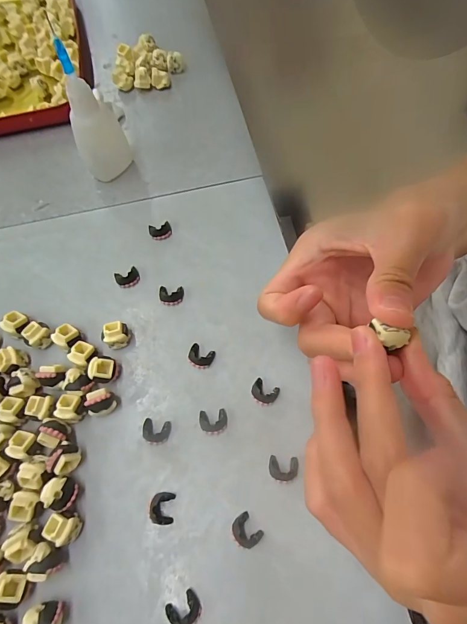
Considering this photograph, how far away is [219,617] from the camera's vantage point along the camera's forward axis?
170 millimetres

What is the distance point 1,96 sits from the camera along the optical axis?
320 millimetres

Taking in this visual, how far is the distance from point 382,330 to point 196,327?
0.414 ft

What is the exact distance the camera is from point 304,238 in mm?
189

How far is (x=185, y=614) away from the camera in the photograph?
0.169 m

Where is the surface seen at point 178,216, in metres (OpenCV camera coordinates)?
(-0.042, -0.072, 0.267)

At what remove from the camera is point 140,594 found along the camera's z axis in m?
0.175

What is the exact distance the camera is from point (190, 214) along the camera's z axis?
0.268 meters

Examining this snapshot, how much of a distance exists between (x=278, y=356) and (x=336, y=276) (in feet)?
0.209

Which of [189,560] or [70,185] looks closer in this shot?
[189,560]

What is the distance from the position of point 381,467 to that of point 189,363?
5.26 inches

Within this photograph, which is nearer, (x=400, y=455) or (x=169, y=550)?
(x=400, y=455)

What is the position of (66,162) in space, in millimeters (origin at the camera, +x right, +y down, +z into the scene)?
(-136, -122, 292)

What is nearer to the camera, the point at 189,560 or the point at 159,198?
the point at 189,560

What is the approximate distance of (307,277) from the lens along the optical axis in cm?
18.6

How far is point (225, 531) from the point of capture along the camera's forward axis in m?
0.185

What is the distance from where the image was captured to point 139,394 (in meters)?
0.217

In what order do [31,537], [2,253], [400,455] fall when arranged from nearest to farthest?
[400,455]
[31,537]
[2,253]

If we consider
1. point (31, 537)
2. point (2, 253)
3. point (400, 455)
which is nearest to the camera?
point (400, 455)

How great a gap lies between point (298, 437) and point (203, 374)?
0.069 m

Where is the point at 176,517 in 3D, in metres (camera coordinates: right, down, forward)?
(-0.031, 0.112, 0.189)

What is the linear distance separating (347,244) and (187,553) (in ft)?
0.594

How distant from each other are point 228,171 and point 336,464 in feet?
0.763
